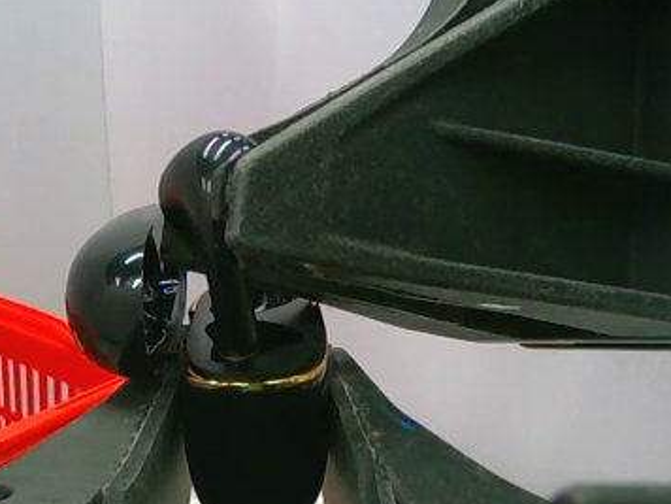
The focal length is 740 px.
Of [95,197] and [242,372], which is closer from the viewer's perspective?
[242,372]

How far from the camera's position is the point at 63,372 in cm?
47.3

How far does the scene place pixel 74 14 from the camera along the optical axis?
2.615 ft

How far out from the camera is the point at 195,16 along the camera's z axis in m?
0.763

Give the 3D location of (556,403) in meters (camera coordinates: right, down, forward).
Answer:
(0.198, 0.136, 0.682)

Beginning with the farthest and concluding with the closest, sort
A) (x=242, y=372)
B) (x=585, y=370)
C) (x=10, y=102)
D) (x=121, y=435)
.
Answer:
(x=10, y=102) > (x=585, y=370) > (x=242, y=372) > (x=121, y=435)

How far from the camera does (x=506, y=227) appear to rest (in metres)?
0.115

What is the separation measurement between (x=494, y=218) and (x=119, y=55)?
31.13 inches

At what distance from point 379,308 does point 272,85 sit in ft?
2.112

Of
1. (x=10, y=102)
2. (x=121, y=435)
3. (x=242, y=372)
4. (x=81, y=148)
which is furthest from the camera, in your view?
(x=81, y=148)

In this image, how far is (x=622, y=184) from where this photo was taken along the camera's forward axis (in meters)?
0.125

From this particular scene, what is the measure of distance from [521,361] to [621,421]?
9.6 cm

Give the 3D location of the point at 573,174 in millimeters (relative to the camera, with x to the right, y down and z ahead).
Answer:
(38, -12, 122)

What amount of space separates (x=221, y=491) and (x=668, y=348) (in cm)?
8.3

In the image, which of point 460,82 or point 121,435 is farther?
point 460,82

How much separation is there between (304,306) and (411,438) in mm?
36

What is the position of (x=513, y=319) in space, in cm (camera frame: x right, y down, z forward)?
(3.3, 1.3, 14.1)

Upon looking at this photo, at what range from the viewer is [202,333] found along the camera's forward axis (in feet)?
0.388

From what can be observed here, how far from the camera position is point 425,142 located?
109 millimetres

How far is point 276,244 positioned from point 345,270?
0.011m

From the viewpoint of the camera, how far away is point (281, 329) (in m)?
0.120

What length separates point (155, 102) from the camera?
0.817m

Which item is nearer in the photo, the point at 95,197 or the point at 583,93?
the point at 583,93
